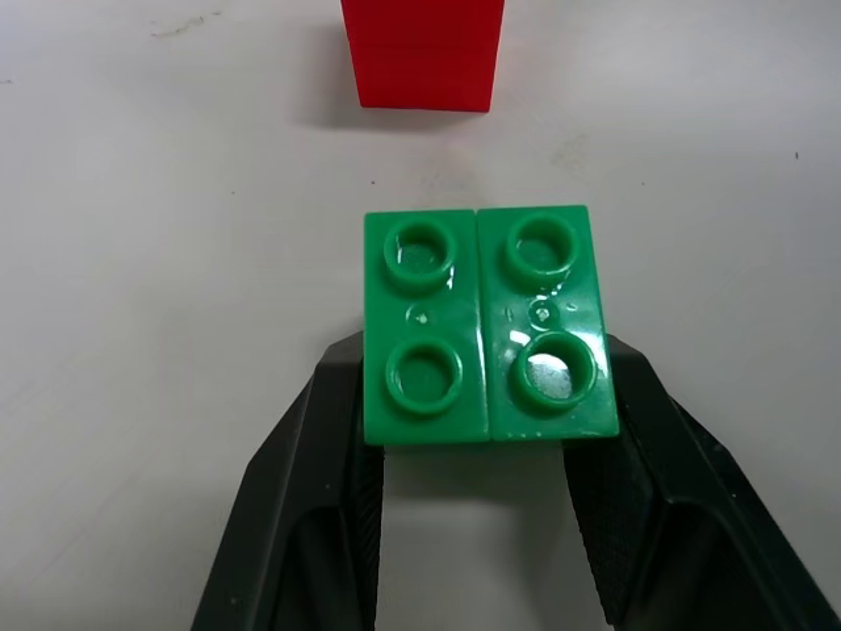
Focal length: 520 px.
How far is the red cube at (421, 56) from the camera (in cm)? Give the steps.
Physical size ~ 2.9 cm
Opposite edges: (351, 56), (496, 56)
Apparent size = 496 - 351 = 145 px
Distance = focal length * physical size / apparent size = 520 * 2.9 / 145 = 10.4 cm
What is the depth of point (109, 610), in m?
0.087
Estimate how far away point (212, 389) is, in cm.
9.9
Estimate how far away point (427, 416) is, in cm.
6.9
